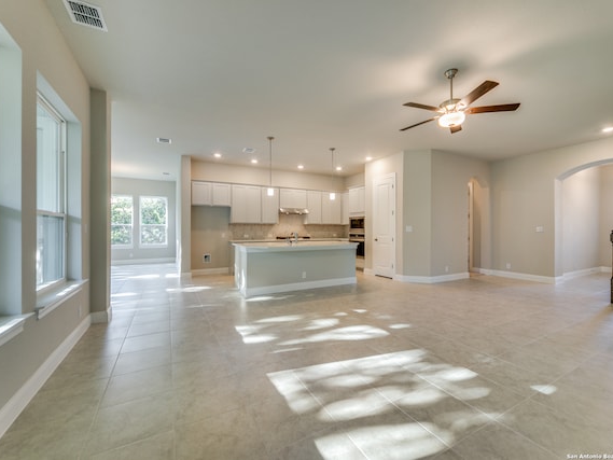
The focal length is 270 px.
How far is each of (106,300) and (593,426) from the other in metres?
4.84

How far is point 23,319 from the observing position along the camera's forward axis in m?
1.87

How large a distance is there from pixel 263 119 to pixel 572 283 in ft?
24.6

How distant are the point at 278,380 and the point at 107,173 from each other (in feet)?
11.2

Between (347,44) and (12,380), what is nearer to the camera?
(12,380)

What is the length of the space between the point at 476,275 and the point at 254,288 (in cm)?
589

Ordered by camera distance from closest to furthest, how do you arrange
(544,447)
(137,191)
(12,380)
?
(544,447) < (12,380) < (137,191)

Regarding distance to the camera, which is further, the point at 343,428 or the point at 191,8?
the point at 191,8

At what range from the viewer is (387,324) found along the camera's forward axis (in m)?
3.41

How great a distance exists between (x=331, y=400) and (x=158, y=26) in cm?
350

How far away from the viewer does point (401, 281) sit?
6.24 metres

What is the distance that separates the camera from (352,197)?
8408 millimetres

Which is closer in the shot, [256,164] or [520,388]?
[520,388]

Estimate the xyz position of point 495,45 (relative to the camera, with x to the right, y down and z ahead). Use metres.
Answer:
(1.88, -1.82, 2.59)

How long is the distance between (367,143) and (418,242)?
2566mm

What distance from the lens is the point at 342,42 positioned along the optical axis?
2625 mm

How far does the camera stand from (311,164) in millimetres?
7573

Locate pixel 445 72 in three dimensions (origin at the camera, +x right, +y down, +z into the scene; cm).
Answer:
(162, -182, 304)

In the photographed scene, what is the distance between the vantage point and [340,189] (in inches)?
369

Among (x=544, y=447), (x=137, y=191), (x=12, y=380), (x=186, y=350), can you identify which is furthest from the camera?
(x=137, y=191)

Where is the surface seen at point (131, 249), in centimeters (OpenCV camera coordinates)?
(-601, 67, 949)

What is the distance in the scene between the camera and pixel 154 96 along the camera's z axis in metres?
3.84

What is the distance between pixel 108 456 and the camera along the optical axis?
1.46 m
